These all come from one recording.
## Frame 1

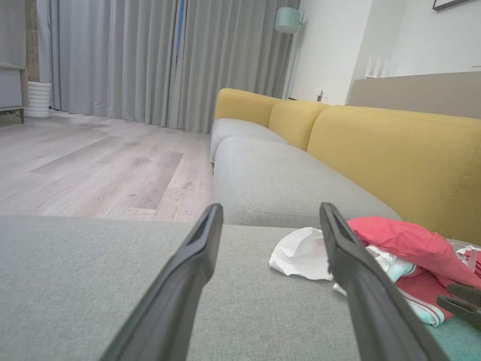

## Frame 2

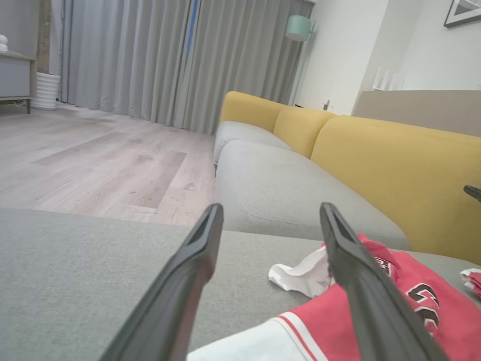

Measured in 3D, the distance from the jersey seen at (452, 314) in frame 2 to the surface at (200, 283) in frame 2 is thirty-seven centimetres.
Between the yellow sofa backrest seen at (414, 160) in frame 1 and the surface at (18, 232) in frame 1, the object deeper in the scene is the yellow sofa backrest seen at (414, 160) in frame 1.
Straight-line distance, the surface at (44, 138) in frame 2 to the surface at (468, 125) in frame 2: two hundred fifty-one centimetres.
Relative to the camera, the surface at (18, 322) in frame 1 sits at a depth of twenty-one centimetres.
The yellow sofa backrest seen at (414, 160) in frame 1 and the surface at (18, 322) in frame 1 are ninety-six centimetres apart.
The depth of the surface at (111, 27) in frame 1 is three hundred nineteen centimetres.
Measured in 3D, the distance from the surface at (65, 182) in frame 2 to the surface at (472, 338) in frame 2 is one hundred fifty-five centimetres.
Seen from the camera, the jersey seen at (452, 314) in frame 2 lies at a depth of twenty-seven centimetres.
